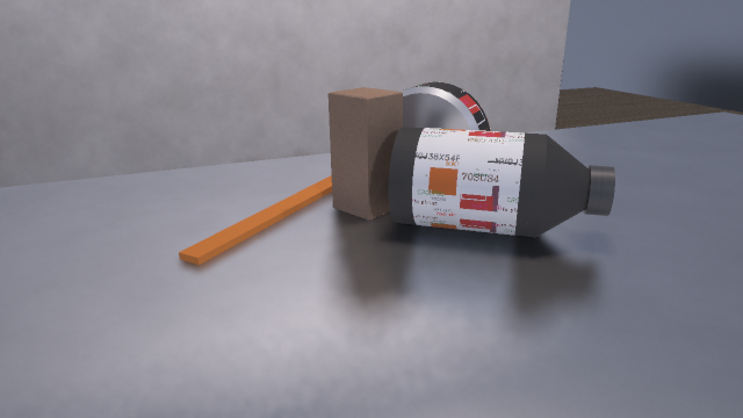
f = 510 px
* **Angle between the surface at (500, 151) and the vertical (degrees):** 53°
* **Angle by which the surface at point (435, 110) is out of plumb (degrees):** 0°
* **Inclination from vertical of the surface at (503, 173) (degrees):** 28°
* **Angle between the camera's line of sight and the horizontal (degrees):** 21°
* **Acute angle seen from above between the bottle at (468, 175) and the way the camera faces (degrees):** 73°
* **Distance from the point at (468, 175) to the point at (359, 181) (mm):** 81 millimetres
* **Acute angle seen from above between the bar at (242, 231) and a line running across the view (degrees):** 62°
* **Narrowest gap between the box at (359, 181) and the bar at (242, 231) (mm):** 21 millimetres
